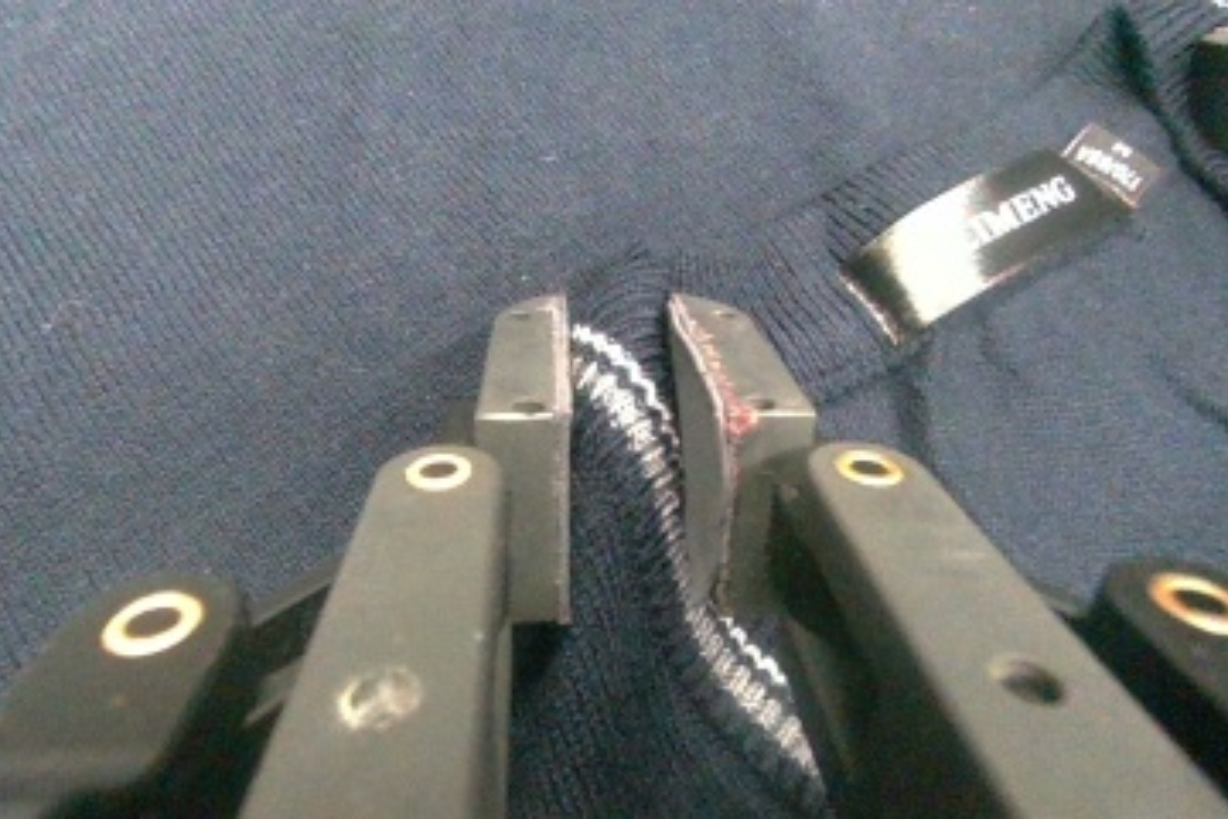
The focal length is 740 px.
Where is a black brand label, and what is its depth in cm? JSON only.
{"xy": [1042, 203], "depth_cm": 14.3}
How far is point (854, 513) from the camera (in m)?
0.067
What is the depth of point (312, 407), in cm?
10.0
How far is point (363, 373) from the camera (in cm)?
10.3
